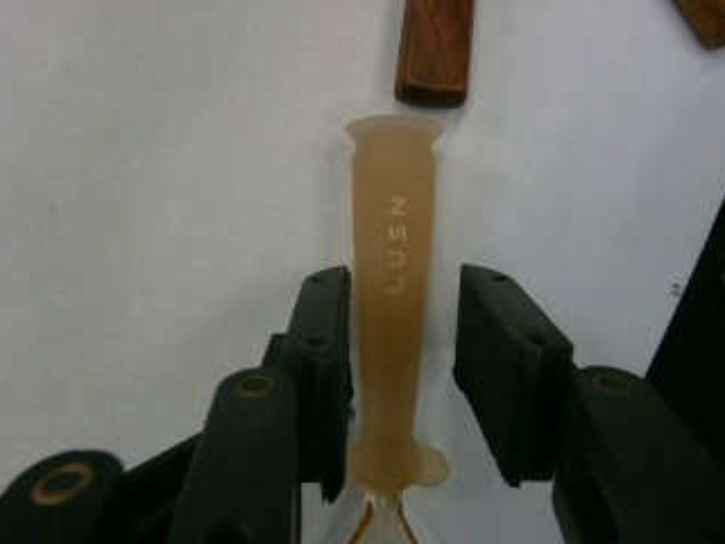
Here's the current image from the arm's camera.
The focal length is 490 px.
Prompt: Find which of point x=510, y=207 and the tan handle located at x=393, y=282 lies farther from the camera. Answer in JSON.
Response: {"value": "point x=510, y=207"}

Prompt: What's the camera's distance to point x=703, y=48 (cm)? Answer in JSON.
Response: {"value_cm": 12.5}

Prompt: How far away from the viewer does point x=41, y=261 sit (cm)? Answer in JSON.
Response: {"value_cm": 11.1}

